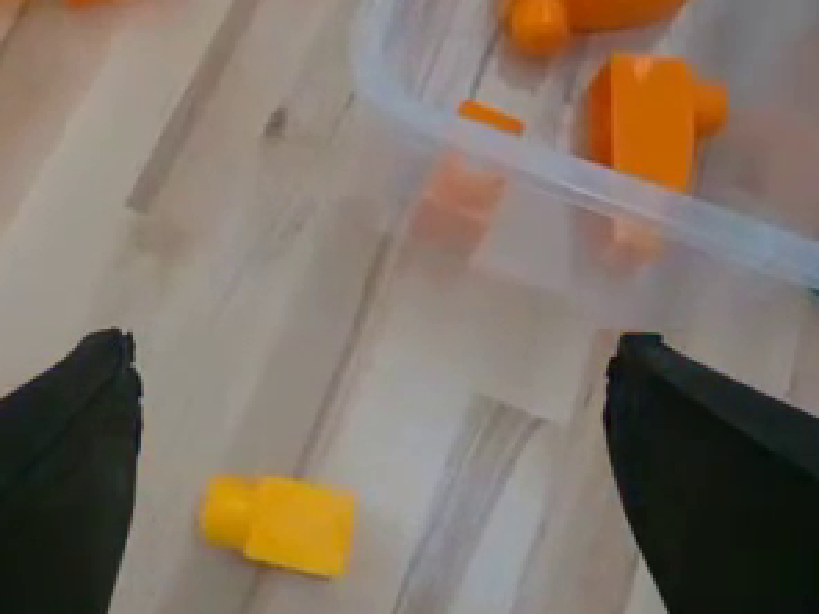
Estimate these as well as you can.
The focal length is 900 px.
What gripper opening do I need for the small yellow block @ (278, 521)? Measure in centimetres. approx. 3.1 centimetres
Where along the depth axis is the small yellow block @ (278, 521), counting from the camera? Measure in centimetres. approx. 33.9 centimetres
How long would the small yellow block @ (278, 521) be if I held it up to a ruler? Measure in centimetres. approx. 6.0 centimetres
